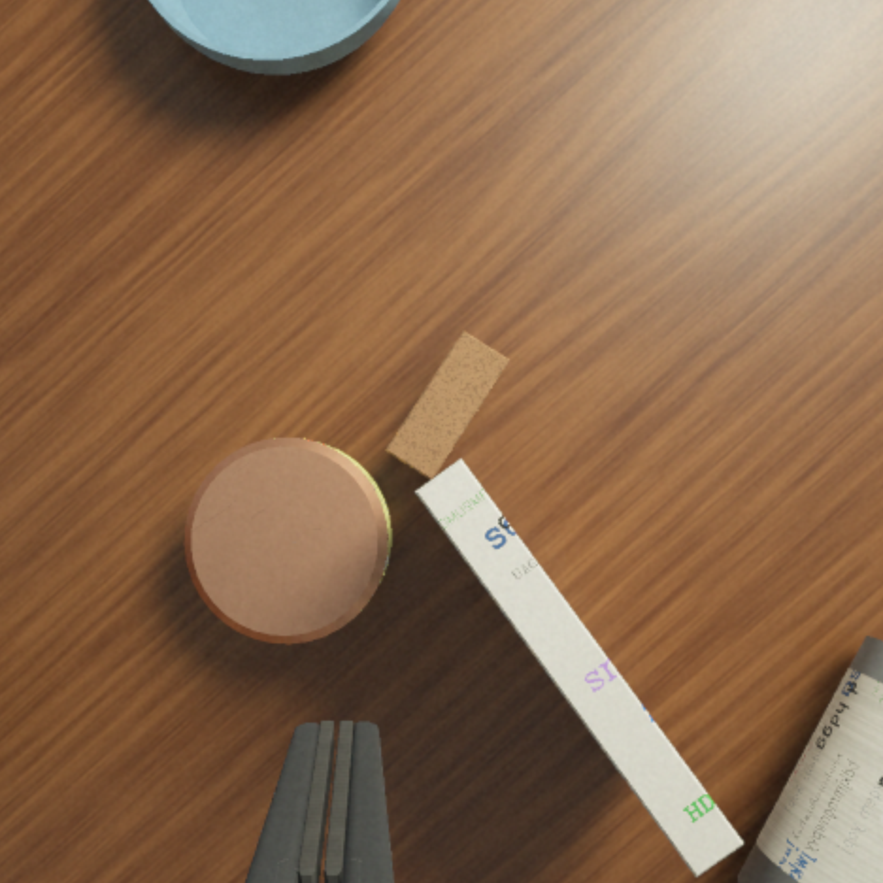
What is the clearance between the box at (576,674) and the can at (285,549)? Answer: 1.7 centimetres.
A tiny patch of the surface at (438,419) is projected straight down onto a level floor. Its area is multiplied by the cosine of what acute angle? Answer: 0°.
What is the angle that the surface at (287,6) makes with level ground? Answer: 0°.
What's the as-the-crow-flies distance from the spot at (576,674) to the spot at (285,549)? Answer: 13.4 centimetres.
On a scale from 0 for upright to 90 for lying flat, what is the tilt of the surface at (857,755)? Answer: 36°.
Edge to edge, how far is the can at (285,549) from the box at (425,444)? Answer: 1.3 centimetres.
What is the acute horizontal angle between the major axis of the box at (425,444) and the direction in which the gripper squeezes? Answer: 56°.
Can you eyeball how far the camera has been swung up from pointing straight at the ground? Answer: 3°.
